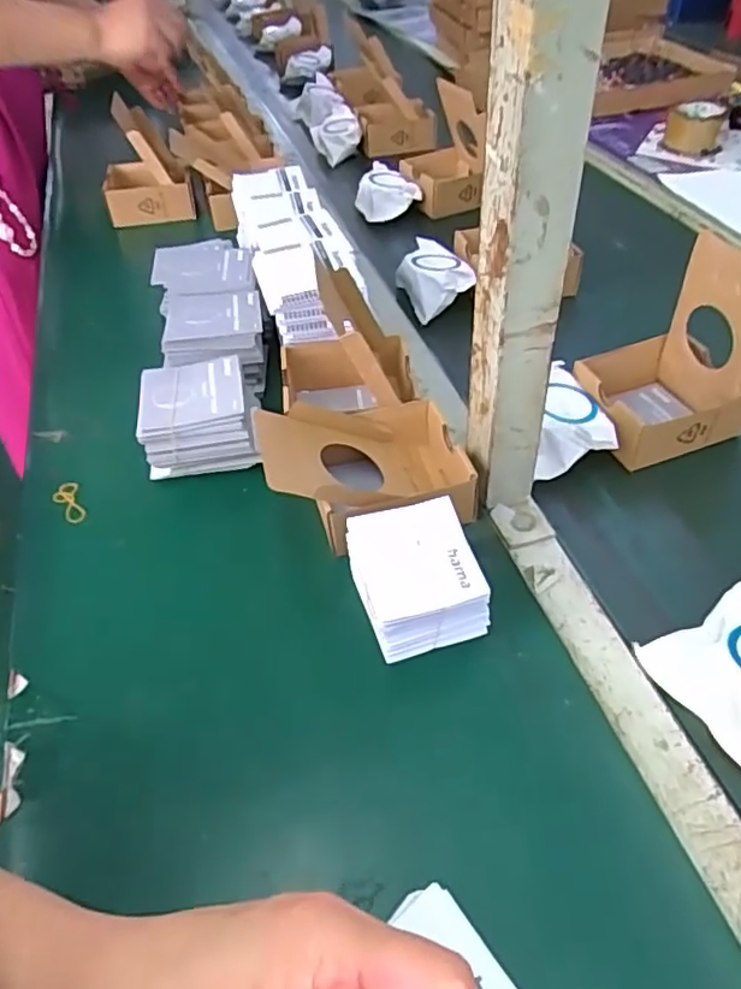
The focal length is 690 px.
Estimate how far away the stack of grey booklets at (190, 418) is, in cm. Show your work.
Endpoints: (198, 362), (198, 475)
Actual size ≈ 9.6 cm
Apparent size = 475 − 362 = 113 px
Distance from the camera = focal length × actual size / apparent size = 690 × 9.6 / 113 = 58.6 cm
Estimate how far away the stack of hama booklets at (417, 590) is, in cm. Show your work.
Endpoints: (395, 507), (438, 649)
Actual size ≈ 9.8 cm
Apparent size = √((438 − 395)² + (649 − 507)²) = 148 px
Distance from the camera = focal length × actual size / apparent size = 690 × 9.8 / 148 = 45.7 cm
